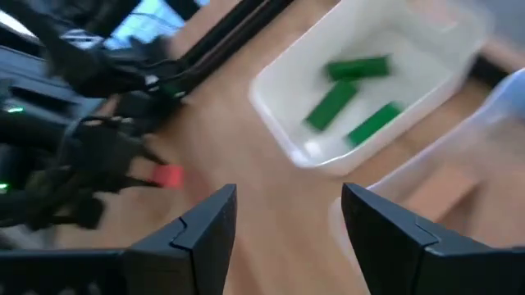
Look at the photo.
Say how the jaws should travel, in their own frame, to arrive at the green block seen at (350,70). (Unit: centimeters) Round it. right 9 centimetres, up 3 centimetres and forward 24 centimetres
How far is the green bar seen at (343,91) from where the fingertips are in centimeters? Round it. about 25 centimetres
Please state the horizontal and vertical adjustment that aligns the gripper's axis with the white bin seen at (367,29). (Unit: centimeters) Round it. right 12 centimetres and up 8 centimetres
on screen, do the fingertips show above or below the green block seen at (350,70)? below
